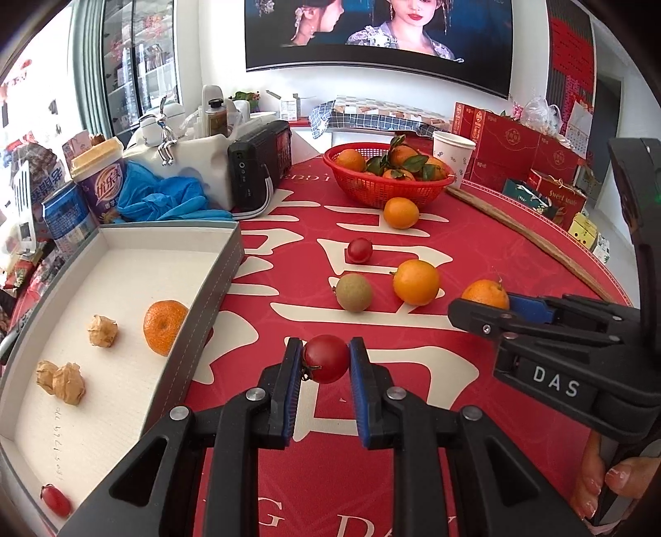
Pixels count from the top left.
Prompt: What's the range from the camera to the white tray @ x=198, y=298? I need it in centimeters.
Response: Roughly 14.5 centimeters.

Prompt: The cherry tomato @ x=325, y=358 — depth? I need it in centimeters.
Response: Roughly 10.5 centimeters.

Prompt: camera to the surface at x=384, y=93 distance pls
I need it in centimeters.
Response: Roughly 134.8 centimeters.

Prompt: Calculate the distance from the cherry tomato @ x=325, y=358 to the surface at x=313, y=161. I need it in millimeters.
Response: Roughly 400 millimeters.

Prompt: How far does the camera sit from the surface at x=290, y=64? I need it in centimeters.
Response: Roughly 122.0 centimeters.

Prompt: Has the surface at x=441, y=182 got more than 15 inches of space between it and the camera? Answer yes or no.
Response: No.

